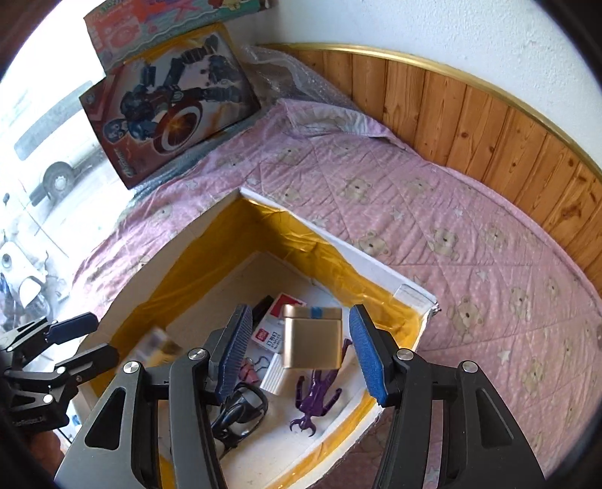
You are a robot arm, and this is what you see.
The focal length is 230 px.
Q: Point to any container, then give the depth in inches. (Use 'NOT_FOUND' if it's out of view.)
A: (376, 271), 7 in
